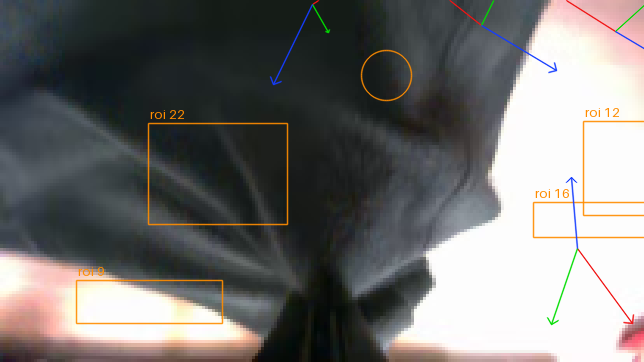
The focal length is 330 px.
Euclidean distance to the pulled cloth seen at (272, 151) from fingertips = 11 cm.
